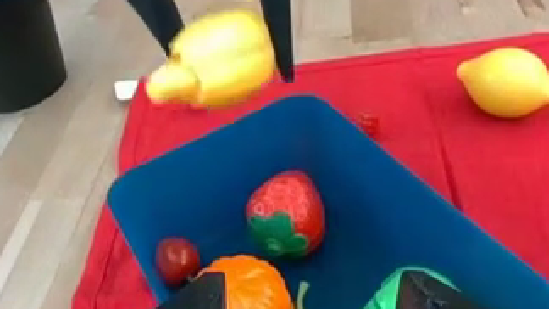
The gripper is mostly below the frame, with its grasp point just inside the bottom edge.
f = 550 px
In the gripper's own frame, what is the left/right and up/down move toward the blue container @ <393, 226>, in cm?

You'd move 5.5cm right and 5.1cm down.

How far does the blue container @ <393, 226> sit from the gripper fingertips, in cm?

The blue container @ <393, 226> is 18.0cm away.

